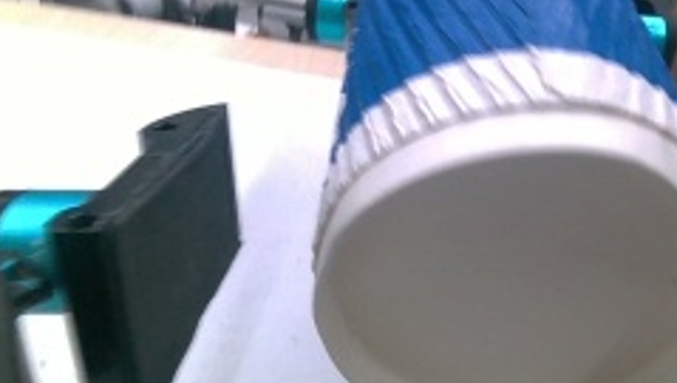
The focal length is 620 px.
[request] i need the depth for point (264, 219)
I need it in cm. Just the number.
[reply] 33
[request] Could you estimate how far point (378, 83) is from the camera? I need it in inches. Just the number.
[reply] 4
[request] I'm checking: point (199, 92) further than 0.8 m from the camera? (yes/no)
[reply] No.
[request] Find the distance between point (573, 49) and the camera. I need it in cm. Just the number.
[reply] 9
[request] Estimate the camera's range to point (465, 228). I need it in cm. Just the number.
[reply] 9
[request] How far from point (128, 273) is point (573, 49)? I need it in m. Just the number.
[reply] 0.07
